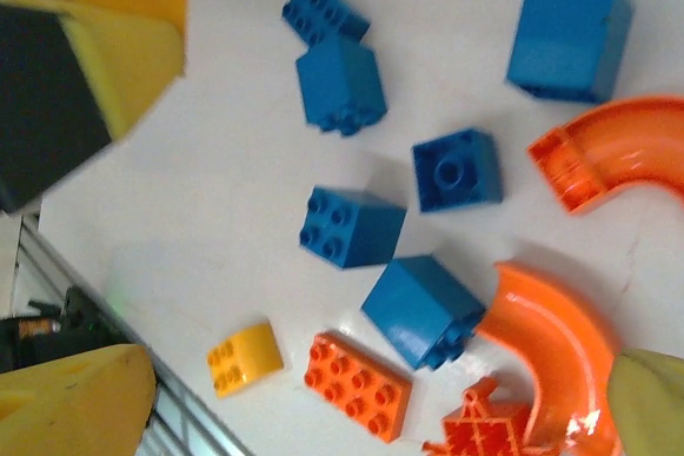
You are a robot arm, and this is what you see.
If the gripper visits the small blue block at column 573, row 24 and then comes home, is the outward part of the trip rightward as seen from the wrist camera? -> Yes.
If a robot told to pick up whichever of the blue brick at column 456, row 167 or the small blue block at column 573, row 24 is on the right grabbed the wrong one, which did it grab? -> The blue brick.
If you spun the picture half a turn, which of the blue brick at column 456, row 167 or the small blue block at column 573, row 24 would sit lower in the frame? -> The small blue block.
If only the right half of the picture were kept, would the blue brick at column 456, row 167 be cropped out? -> No.
